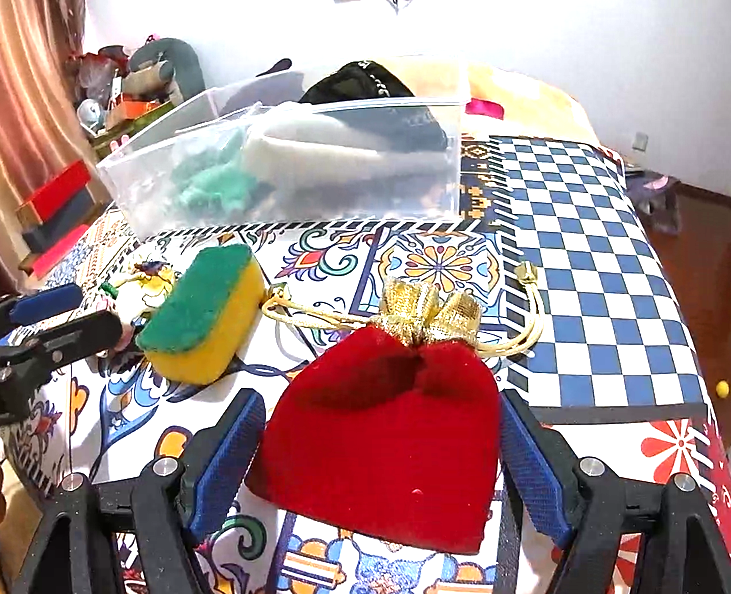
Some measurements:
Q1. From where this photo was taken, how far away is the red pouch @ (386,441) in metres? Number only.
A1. 0.103

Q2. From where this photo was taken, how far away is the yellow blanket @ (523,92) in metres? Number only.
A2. 0.649

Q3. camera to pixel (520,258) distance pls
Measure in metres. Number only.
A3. 0.167

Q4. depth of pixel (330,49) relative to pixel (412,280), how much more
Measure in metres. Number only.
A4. 1.141

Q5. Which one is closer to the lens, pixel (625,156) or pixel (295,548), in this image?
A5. pixel (295,548)

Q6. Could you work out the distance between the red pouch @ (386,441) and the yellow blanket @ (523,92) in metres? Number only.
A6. 0.824

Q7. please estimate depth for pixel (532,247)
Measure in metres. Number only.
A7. 0.170

